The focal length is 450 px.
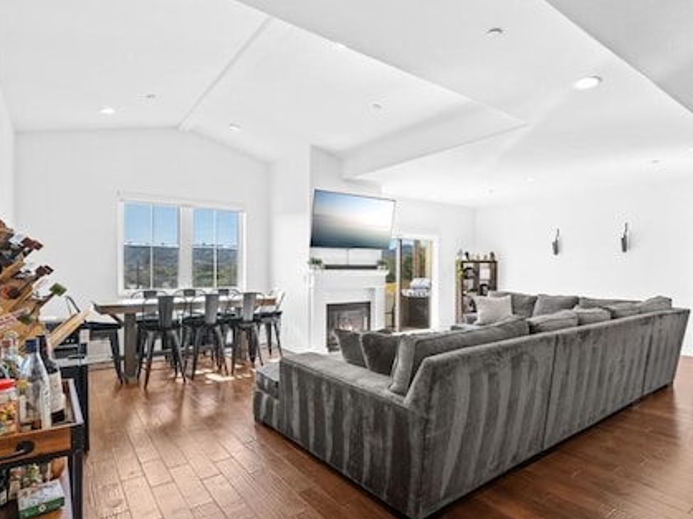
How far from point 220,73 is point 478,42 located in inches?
112

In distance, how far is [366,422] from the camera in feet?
7.84

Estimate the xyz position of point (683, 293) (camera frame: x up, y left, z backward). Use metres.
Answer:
(-0.49, -4.90, -5.92)

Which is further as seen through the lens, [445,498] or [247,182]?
[247,182]

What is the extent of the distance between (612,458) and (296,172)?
5273 mm

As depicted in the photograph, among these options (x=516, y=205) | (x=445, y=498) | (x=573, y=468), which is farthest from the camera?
(x=516, y=205)

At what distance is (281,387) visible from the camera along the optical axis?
320 cm

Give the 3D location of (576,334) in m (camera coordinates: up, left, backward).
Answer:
(-0.51, -1.55, -2.82)

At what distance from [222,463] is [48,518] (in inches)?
67.0

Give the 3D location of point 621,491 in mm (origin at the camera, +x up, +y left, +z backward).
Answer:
(-1311, -1552, -2315)

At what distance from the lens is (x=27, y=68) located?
4.23 metres

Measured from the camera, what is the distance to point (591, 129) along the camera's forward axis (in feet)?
13.6

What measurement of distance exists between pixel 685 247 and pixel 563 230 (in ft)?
6.39

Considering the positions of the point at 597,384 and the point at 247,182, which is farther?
the point at 247,182

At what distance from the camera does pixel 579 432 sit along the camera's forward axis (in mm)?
3134

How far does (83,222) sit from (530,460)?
231 inches

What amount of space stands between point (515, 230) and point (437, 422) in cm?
710

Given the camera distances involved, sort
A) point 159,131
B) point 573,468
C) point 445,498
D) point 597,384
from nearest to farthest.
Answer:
point 445,498, point 573,468, point 597,384, point 159,131

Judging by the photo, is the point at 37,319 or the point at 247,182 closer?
the point at 37,319

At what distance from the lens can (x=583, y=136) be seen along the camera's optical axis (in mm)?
4348

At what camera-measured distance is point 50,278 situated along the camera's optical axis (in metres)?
5.98

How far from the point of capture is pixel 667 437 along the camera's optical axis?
301 centimetres

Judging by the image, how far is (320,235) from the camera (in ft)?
20.8
